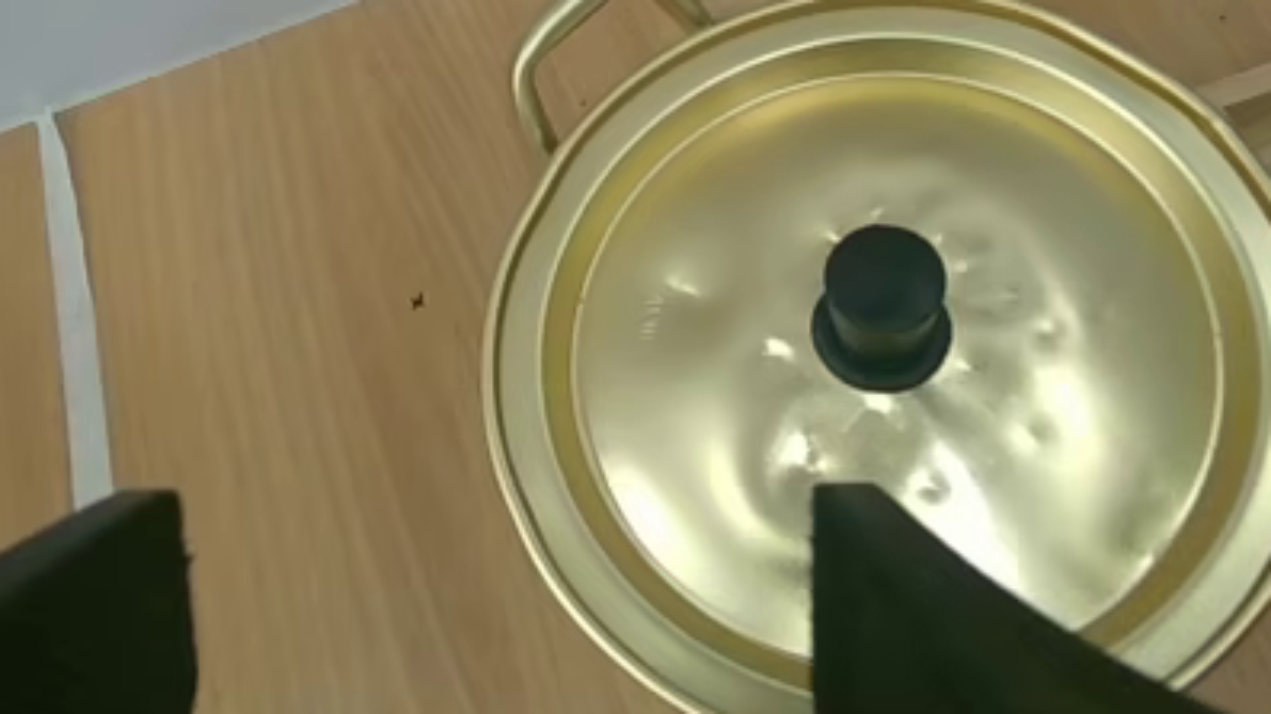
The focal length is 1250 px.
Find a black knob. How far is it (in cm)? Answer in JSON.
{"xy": [888, 308], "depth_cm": 23.1}
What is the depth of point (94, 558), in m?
0.10
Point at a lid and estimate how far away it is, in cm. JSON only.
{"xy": [1022, 424], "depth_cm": 24.1}
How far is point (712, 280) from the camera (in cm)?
27.0
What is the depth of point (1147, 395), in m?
0.24
